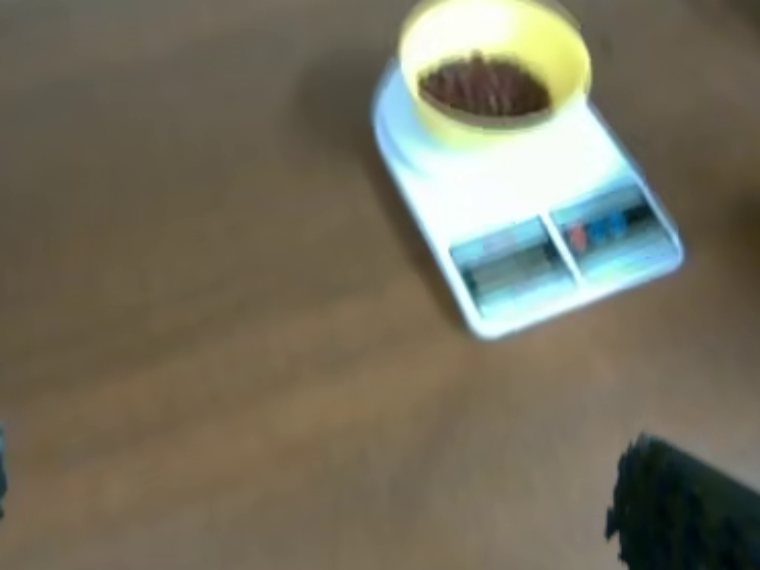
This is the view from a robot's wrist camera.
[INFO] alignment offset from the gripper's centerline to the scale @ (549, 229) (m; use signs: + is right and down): [+0.148, +0.114]
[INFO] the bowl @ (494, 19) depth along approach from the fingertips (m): 0.405
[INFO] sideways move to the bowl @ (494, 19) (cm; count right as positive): +12.0
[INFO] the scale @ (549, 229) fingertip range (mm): 368
